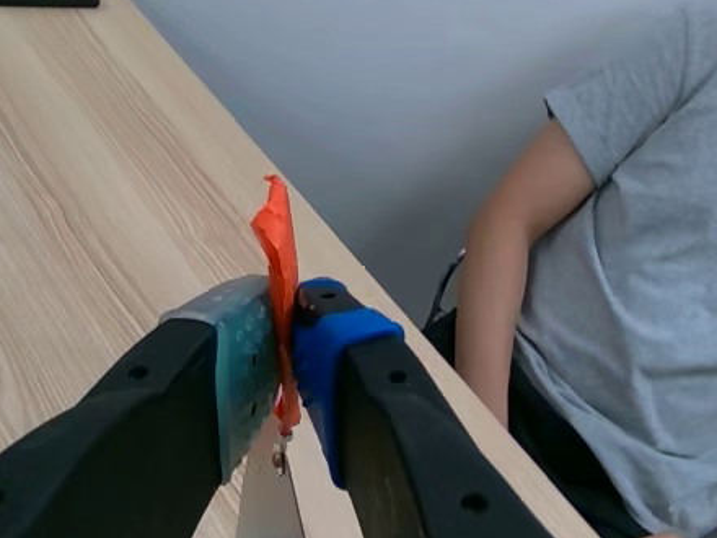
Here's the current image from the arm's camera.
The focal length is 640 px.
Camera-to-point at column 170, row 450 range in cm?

8.8

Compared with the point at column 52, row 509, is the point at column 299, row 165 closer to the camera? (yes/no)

no

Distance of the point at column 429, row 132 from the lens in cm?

97.6

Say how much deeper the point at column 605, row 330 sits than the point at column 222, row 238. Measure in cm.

16.9

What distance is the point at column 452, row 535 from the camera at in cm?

6.2

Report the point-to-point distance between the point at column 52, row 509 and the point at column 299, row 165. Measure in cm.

98.2

